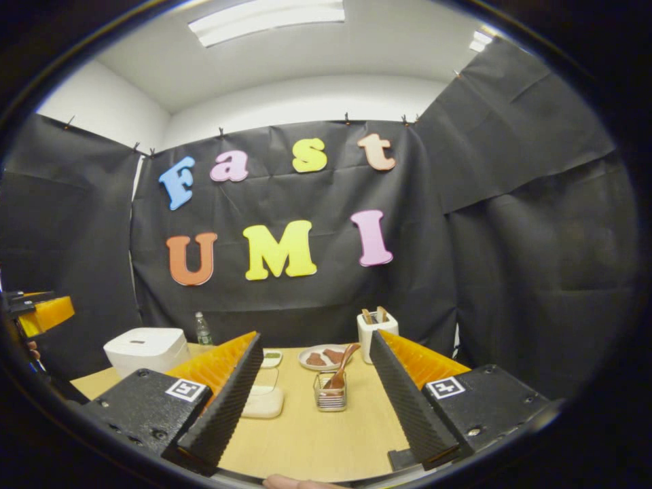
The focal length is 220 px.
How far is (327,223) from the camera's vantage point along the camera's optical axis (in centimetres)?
107.6

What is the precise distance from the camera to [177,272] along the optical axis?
3.023ft

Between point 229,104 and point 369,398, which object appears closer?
point 369,398

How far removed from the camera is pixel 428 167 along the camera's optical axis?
1099mm

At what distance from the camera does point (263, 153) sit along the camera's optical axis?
1145 millimetres

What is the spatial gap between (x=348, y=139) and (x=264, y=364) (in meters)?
1.39

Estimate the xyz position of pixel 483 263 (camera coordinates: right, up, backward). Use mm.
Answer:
(722, -90, -788)

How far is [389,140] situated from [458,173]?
507mm

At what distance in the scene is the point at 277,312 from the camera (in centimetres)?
96.3

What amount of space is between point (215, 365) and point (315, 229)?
0.99 meters

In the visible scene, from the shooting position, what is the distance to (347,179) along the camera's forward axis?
3.656 feet

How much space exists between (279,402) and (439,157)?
1.40 m

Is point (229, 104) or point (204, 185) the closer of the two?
point (204, 185)

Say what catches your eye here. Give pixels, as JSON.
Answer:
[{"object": "wire chopstick holder", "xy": [329, 392]}]

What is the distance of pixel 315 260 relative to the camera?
103.1 cm

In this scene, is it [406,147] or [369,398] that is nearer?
[369,398]

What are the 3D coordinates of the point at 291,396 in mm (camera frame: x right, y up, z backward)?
(-88, -474, -447)

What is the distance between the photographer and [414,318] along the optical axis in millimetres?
980
